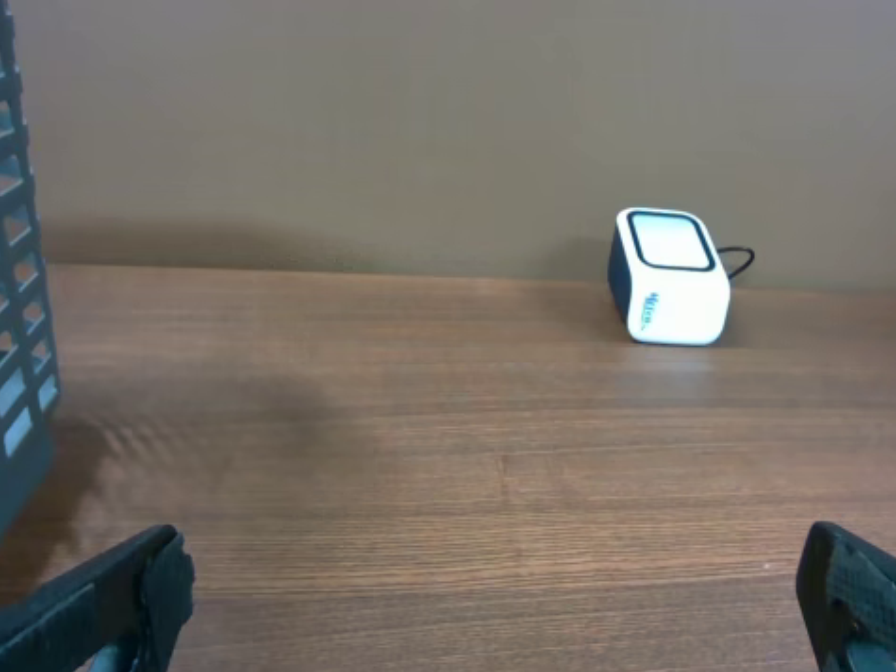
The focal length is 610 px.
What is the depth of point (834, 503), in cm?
38.3
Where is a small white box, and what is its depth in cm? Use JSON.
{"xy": [668, 282], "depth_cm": 52.1}
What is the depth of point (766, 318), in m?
0.61
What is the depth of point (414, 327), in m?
0.53
